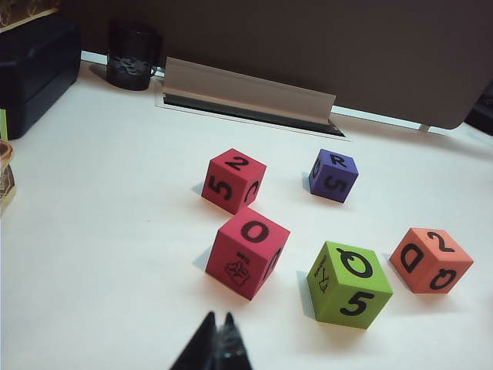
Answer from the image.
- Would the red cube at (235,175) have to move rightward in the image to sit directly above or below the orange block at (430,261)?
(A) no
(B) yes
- B
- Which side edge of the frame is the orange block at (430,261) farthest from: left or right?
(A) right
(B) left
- B
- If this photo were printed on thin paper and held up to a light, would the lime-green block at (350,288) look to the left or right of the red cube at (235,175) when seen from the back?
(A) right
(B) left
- B
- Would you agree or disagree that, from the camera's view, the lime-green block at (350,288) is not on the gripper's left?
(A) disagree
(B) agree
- B
